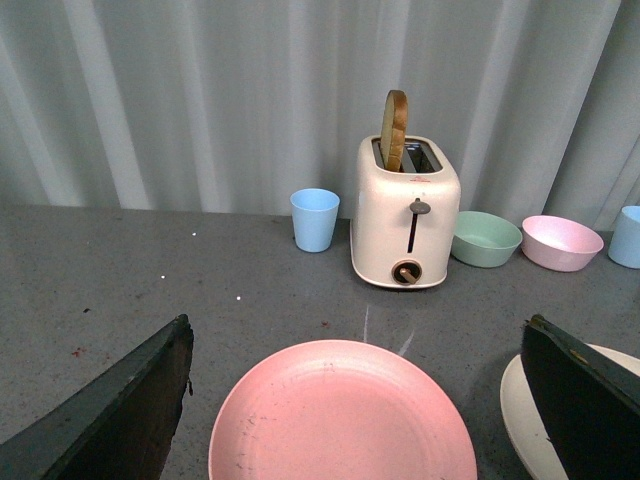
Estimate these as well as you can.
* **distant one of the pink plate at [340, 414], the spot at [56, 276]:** The spot at [56, 276].
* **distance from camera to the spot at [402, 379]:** 42 centimeters.
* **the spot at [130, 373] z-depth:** 7 centimeters.
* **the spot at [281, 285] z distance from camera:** 57 centimeters.
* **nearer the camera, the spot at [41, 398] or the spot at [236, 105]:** The spot at [41, 398].
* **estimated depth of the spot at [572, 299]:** 57 centimeters.
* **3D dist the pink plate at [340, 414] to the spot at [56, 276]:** 46 centimeters.
